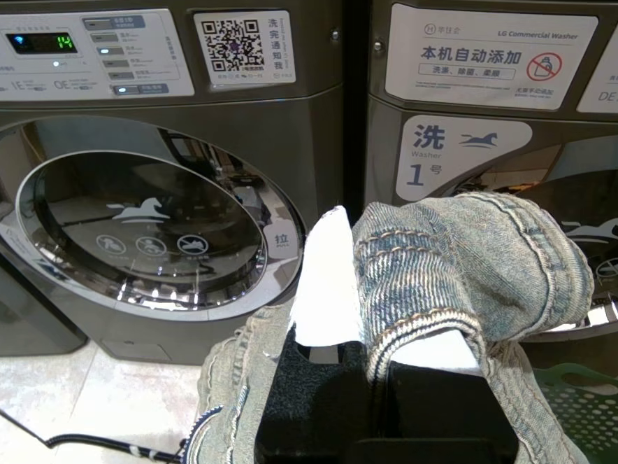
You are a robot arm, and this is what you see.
How far is the spot at pixel (22, 102) from me, looking through this camera? [millimetres] Roughly is fine.

555 mm

What depth does the camera see the spot at pixel (616, 382) at? [millimetres] Roughly is fine.

833 mm

Tell me the distance from the camera to the spot at pixel (52, 444). [millimetres] Roughly is fine.

1137 mm

How far is the spot at pixel (103, 246) from me, looking through this camera? [millimetres] Roughly is fine.

824 mm

